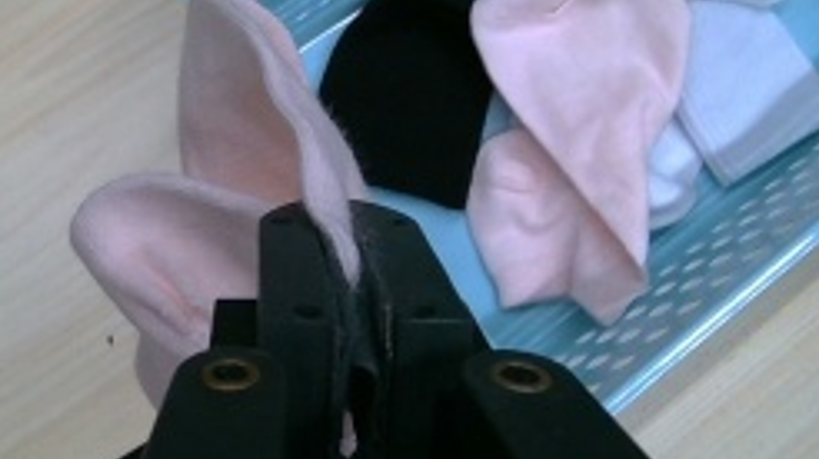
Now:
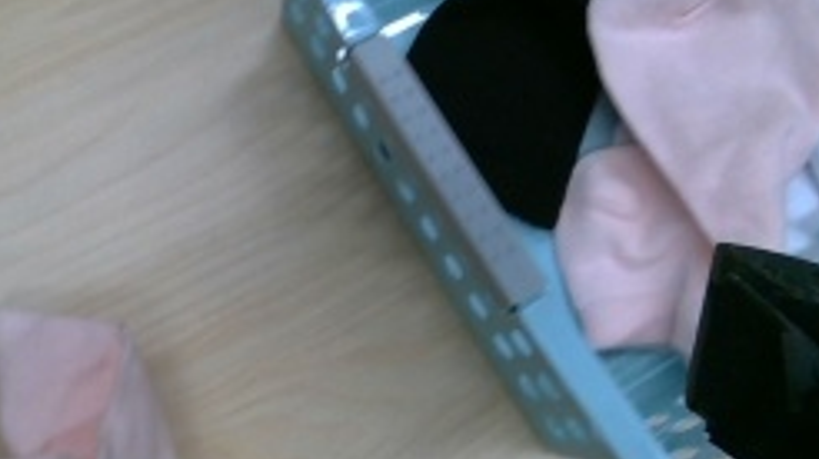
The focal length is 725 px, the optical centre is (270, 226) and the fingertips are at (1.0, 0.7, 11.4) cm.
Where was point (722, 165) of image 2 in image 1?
[593, 139]
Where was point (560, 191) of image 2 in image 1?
[468, 175]
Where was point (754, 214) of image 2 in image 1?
[622, 179]
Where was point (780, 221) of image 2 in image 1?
[645, 181]
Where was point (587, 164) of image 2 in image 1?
[488, 149]
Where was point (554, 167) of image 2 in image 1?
[460, 155]
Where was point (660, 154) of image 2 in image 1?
[542, 135]
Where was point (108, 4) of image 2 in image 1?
[64, 64]
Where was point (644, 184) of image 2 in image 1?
[536, 161]
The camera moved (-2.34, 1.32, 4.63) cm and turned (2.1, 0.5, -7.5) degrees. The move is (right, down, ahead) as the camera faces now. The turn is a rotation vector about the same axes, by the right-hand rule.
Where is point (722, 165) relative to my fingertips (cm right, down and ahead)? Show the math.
Match in image 1: (593, 139)
Lens distortion: small
Corrected for the turn = (593, 139) rotated by (-2.1, -0.5, 7.5) degrees = (591, 208)
Disparity in x = 591 − 722 = -131 px
Pixels from centre = 591 − 270 = 321 px
Depth = (focal length × move right − pixels from centre × move ahead) ÷ disparity = (725 × (-2.34) − 321 × 4.63) ÷ (-131) = (-1696.5 − 1486.23) ÷ (-131) = -3182.73 ÷ (-131) = 24.3 cm
Right of the camera ≈ 15.3 cm
Down from the camera ≈ -2.1 cm
From the fingertips = (right, down, depth) − fingertips = (15.3, -2.1, 24.3) − (1.0, 0.7, 11.4) = (14.3, -2.8, 12.9) cm
Is that point where the fingertips would close? no
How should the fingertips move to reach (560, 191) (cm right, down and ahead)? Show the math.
Match in image 1: (468, 175)
Lens distortion: small
Corrected for the turn = (468, 175) rotated by (-2.1, -0.5, 7.5) degrees = (464, 227)
Disparity in x = 464 − 560 = -96 px
Pixels from centre = 464 − 270 = 194 px
Depth = (focal length × move right − pixels from centre × move ahead) ÷ disparity = (725 × (-2.34) − 194 × 4.63) ÷ (-96) = (-1696.5 − 898.22) ÷ (-96) = -2594.72 ÷ (-96) = 27.0 cm
Right of the camera = (x − centre x) × depth ÷ focal length = (560 − 270) × 27.0 ÷ 725 = 10.8 cm
Down from the camera = (y − centre y) × depth ÷ focal length = (191 − 226) × 27.0 ÷ 725 = -1.3 cm
From the fingertips = (right, down, depth) − fingertips = (10.8, -1.3, 27.0) − (1.0, 0.7, 11.4) = (9.8, -2.0, 15.6) cm
Is that point where the fingertips would close? no
